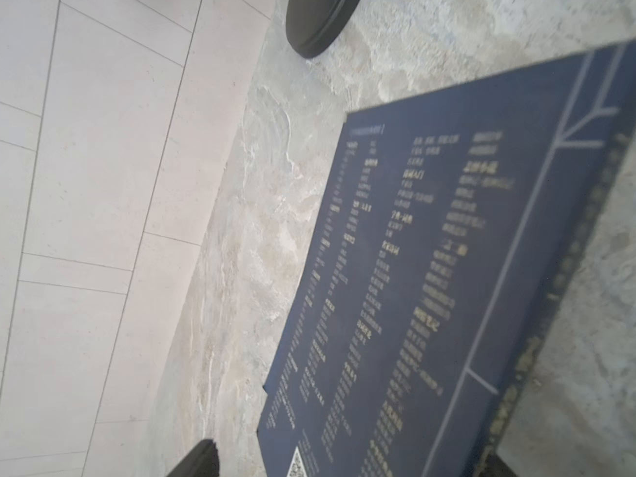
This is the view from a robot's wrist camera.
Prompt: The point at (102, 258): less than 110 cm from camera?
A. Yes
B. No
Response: A

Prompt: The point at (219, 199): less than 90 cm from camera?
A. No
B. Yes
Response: B

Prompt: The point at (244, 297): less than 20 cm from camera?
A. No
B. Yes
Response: A

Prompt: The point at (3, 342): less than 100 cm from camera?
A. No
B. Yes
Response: B

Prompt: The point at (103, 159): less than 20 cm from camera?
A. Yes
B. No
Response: B

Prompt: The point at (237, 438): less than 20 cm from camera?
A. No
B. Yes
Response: A

